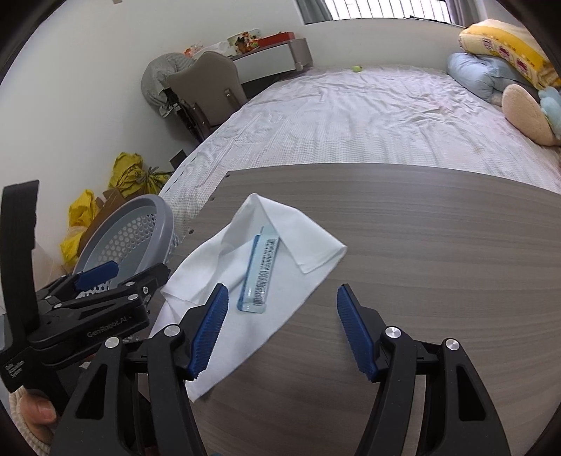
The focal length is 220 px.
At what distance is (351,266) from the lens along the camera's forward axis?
0.529 feet

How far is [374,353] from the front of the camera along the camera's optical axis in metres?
0.07

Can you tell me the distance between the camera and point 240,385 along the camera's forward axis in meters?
0.13

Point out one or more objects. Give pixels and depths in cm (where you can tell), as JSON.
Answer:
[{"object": "white cloth", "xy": [217, 281]}, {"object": "worktop", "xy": [438, 263], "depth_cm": 13.6}]

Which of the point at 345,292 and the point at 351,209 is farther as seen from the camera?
the point at 351,209

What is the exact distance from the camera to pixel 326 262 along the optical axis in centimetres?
17.0

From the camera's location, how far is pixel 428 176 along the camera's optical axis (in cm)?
18.9

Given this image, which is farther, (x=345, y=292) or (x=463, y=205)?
(x=463, y=205)

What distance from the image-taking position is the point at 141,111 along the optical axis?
3.546 ft

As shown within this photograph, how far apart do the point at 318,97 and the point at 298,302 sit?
0.82 meters

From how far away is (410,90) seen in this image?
595 mm

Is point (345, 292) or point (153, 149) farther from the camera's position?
point (153, 149)

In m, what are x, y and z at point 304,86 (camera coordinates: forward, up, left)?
(0.868, 0.754, -0.113)

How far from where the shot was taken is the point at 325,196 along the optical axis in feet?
0.71

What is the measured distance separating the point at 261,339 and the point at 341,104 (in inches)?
28.77

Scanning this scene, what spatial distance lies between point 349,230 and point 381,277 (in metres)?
0.05

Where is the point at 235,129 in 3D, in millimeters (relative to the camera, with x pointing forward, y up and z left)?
(686, 393, 165)
